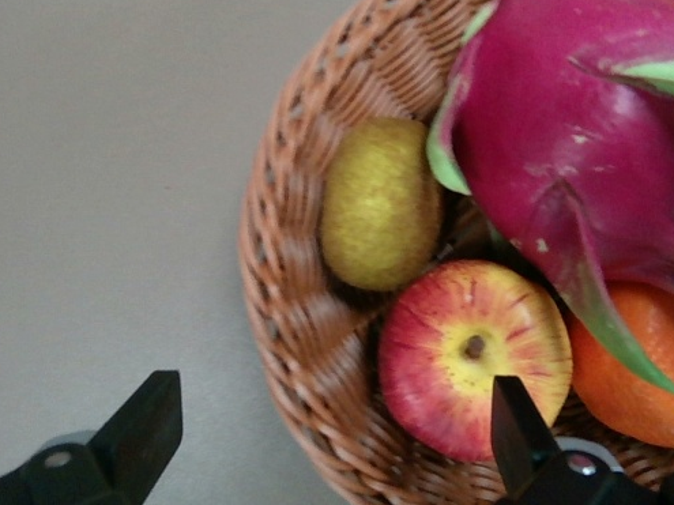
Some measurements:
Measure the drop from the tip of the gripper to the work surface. 9.1 cm
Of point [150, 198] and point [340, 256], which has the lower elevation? point [150, 198]
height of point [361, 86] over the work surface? 4.7 cm
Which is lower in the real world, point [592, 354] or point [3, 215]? point [3, 215]
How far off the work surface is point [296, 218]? 5.4 cm
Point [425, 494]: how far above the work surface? 5.9 cm
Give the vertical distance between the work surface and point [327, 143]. 5.0 cm
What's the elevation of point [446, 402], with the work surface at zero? 6.9 cm
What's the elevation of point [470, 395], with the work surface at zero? 6.9 cm
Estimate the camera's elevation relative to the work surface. 26.1 cm
